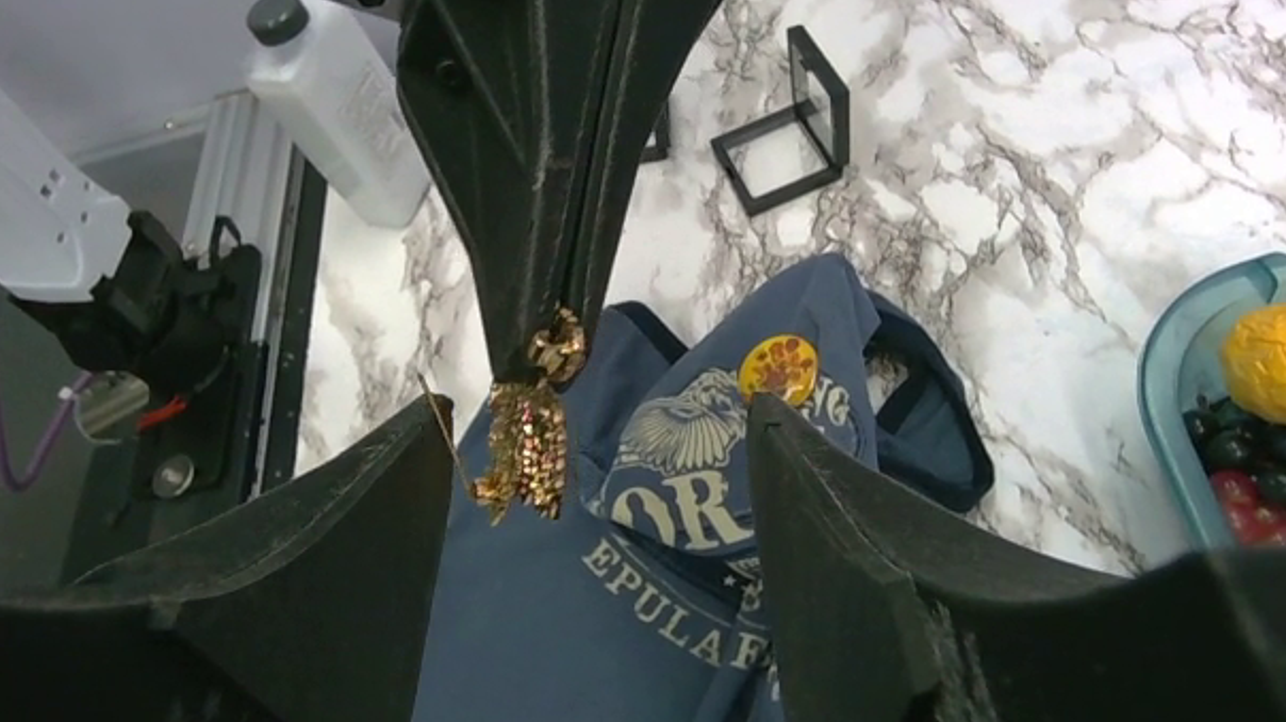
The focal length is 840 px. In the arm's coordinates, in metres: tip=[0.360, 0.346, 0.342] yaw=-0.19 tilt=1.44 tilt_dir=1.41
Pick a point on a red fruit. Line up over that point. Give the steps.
Red fruit: pixel (1233, 488)
Where the gripper would land: (597, 413)
Gap right in the picture ~ 0.224 m
Gap up in the picture ~ 0.064 m (measured in the arm's xy plane; from this camera angle, the point appears below the landing spot)
Picture right, in the arm's axes = (cos(yaw), sin(yaw)) = (cos(-0.19), sin(-0.19)) = (0.982, -0.189)
Picture up, in the arm's axes = (-sin(yaw), cos(yaw)) = (0.189, 0.982)
Move = gap right * picture right + gap up * picture up = 0.224 * (0.982, -0.189) + 0.064 * (0.189, 0.982) = (0.232, 0.021) m
New position = tip + move = (0.360, 0.346) + (0.232, 0.021) = (0.592, 0.367) m
Length of the move = sqrt(0.232**2 + 0.021**2) = 0.233 m
Lined up before moving (within 0.02 m)? 0.233 >= 0.02, so no
